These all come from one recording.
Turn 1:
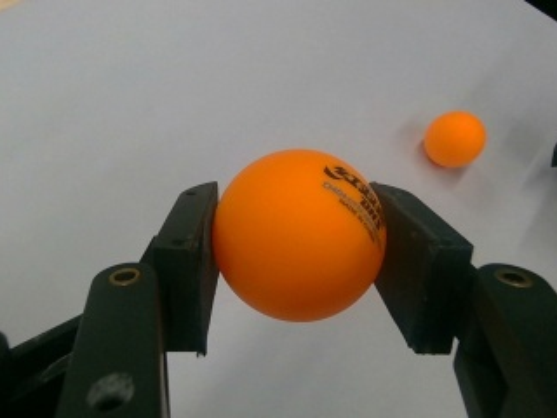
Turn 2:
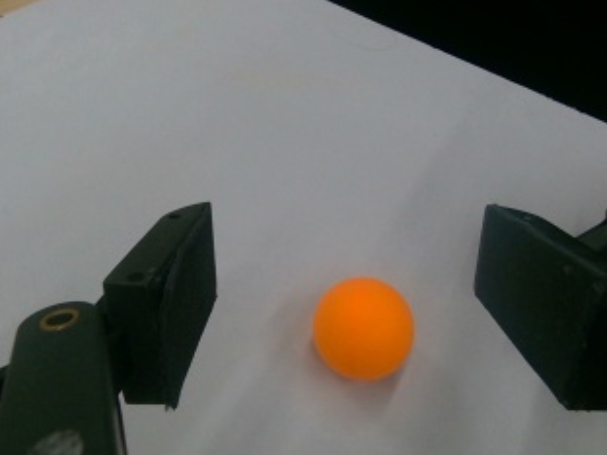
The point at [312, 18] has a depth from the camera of 341 mm.
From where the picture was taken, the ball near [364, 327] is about 153 mm away.
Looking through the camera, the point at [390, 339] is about 153 mm away.
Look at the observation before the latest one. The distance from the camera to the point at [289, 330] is 215 mm.
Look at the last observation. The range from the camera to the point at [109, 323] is 71 mm.
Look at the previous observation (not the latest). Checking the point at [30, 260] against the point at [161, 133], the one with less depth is the point at [30, 260].
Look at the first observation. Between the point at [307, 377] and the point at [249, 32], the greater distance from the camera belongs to the point at [249, 32].
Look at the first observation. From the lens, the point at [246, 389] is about 196 mm away.
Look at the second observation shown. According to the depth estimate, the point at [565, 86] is 401 mm from the camera.
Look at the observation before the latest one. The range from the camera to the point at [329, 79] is 307 mm.
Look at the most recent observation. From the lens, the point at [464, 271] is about 219 mm away.
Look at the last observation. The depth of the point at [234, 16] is 325 mm.
